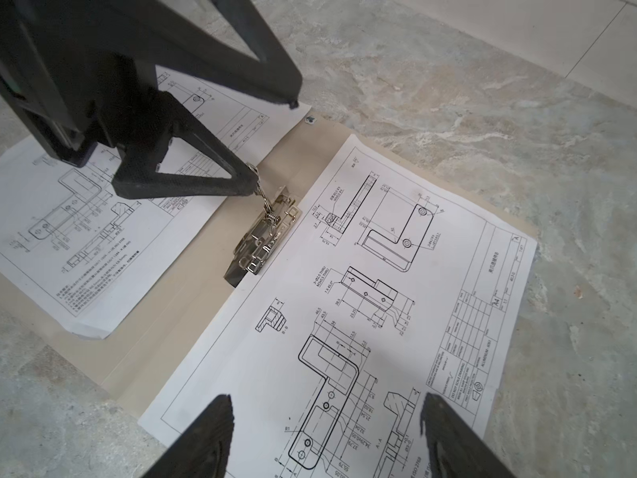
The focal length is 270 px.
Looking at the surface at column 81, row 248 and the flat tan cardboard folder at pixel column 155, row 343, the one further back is the surface at column 81, row 248.
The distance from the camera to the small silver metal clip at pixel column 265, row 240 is 25 cm.
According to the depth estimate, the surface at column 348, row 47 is 39 cm from the camera.
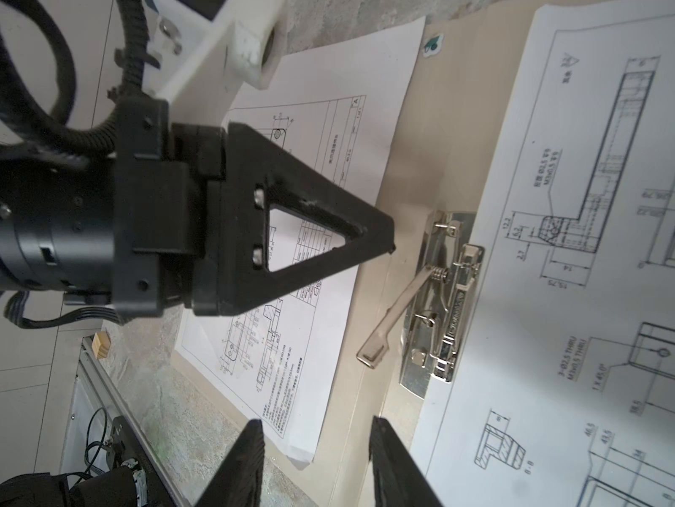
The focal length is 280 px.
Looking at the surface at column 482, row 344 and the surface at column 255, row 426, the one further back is the surface at column 482, row 344.
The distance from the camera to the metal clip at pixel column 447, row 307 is 17 cm.
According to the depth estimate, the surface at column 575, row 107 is 15 cm from the camera.
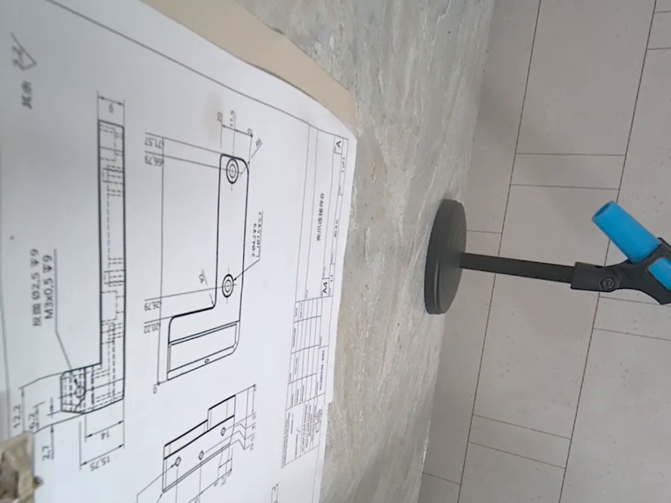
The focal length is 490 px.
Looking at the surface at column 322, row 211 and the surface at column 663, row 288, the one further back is the surface at column 663, row 288.
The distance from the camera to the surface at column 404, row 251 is 41 cm.
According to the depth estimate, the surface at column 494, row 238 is 69 cm from the camera.
